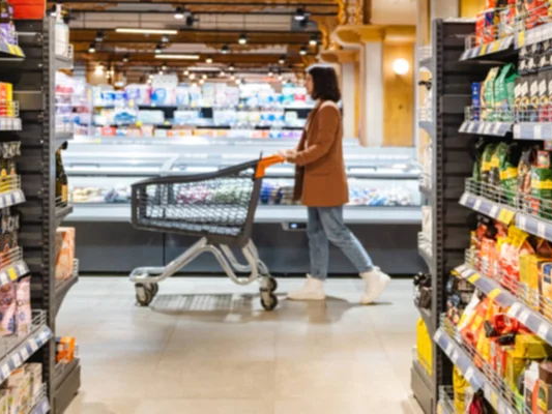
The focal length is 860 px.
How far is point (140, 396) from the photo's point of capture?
422cm

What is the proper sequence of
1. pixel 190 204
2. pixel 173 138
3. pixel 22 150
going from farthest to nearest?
pixel 173 138
pixel 190 204
pixel 22 150

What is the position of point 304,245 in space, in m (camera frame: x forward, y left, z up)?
(7.37, -0.25, -0.33)

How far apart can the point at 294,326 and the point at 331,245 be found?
5.89ft

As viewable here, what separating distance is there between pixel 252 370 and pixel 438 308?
1319mm

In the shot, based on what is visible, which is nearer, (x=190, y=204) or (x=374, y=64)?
(x=190, y=204)

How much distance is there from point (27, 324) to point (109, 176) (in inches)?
170

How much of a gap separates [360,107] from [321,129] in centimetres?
816

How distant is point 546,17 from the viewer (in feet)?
8.72

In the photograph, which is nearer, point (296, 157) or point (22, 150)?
point (22, 150)

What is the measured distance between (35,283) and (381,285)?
10.6 ft

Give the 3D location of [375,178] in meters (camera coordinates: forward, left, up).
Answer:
(7.67, -0.89, 0.25)

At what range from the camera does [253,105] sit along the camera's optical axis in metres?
13.2

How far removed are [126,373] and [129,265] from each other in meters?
2.86

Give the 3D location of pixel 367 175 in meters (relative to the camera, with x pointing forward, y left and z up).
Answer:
(7.63, -0.81, 0.28)

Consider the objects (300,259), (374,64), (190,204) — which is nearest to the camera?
(190,204)

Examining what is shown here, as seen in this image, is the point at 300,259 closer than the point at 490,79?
No

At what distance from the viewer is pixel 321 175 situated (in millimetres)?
6139

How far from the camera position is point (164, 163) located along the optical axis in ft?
25.7

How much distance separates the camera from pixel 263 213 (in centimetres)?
741

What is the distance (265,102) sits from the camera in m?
13.3

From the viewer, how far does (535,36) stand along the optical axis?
2.56 meters

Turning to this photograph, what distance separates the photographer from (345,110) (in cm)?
1832
